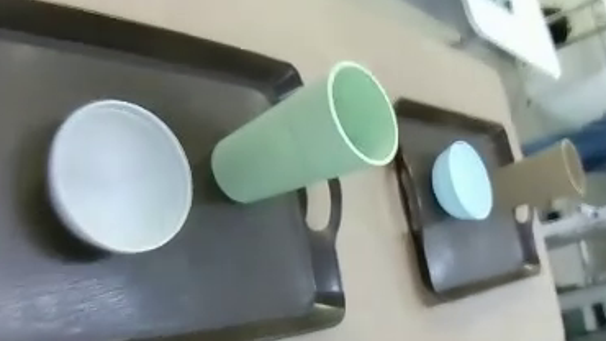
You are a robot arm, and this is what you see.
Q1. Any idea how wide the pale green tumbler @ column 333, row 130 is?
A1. Edge to edge, the pale green tumbler @ column 333, row 130 spans 7.8 centimetres.

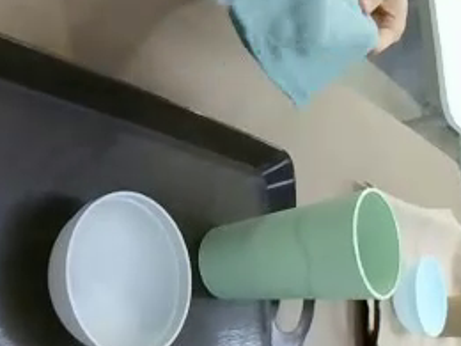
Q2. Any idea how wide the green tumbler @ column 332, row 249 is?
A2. Edge to edge, the green tumbler @ column 332, row 249 spans 7.5 centimetres.

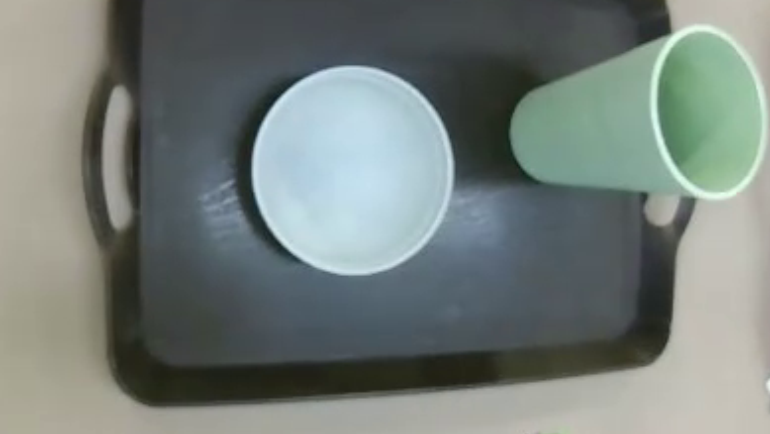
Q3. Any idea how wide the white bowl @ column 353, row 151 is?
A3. Edge to edge, the white bowl @ column 353, row 151 spans 12.5 centimetres.

